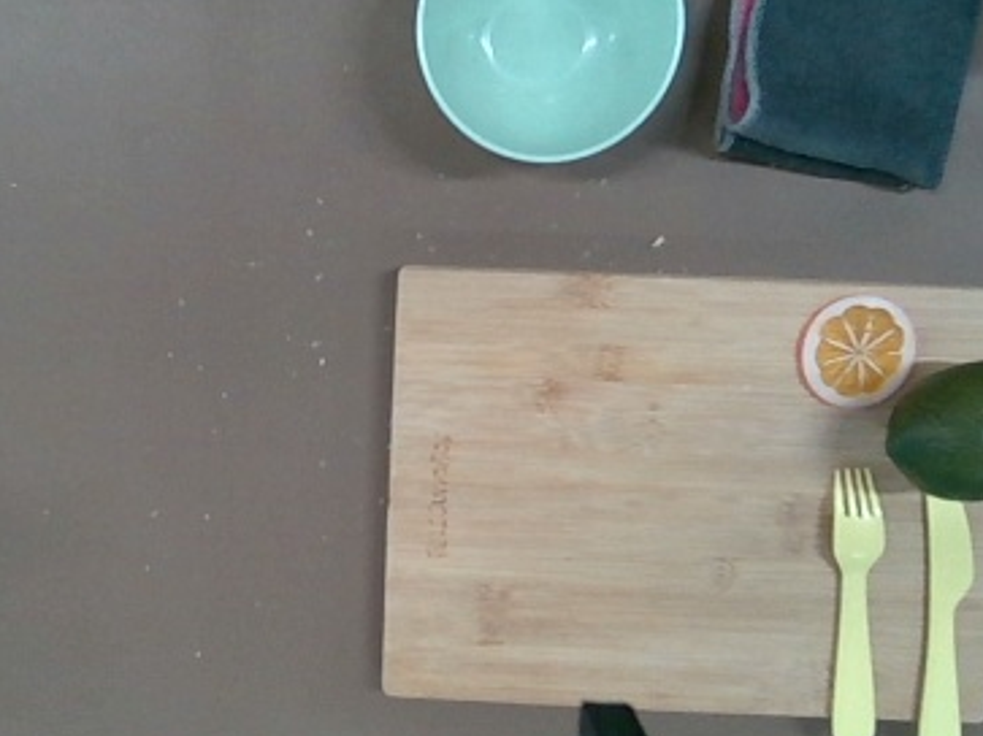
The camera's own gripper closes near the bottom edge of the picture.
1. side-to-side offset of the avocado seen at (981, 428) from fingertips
30.4 centimetres right.
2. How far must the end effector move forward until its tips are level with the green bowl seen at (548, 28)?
36.5 centimetres.
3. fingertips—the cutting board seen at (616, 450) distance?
40.9 centimetres.
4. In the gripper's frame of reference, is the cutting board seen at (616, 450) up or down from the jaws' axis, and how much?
3.9 centimetres down.
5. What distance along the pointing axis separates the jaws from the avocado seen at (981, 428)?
31.0 centimetres.
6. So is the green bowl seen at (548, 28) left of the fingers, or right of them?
Right.
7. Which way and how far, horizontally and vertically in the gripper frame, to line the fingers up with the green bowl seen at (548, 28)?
11.1 centimetres right, 17.3 centimetres up.
